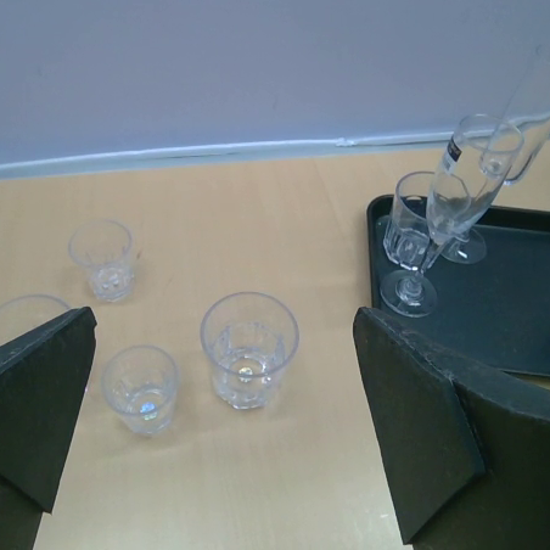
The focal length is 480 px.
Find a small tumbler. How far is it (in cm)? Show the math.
Pixel: (100, 245)
Edge pixels: (100, 220), (102, 299)
Apparent size = √((102 - 100)² + (299 - 220)²) = 79 px
True size ≈ 8.5 cm
Distance = focal length × true size / apparent size = 480 × 8.5 / 79 = 51.6 cm
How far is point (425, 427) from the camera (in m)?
0.10
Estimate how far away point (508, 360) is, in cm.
49.1
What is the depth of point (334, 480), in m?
0.41
